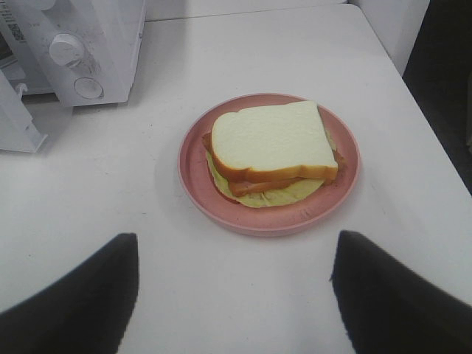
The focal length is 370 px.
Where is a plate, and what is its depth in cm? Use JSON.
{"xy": [284, 220], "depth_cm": 39.1}
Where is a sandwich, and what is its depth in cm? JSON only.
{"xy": [271, 154], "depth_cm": 39.6}
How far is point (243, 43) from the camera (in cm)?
63.1
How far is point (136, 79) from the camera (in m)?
0.582
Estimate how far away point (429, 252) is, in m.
0.371
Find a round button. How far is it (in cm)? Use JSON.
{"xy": [87, 88], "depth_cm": 49.6}
